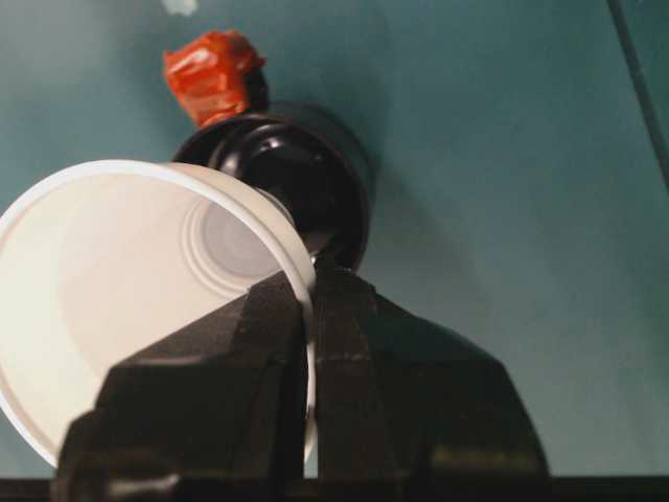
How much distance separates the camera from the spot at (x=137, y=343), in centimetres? It's roughly 15.3 centimetres from the lens.
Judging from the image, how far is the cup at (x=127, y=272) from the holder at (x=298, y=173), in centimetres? That's roughly 11.2 centimetres.
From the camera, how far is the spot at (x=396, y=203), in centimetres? Close to 28.0 centimetres.
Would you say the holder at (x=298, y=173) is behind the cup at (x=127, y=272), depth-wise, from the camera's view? Yes.
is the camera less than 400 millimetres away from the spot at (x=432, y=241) Yes.
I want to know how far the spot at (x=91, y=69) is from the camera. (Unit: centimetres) Somewhere near 27.3 centimetres.
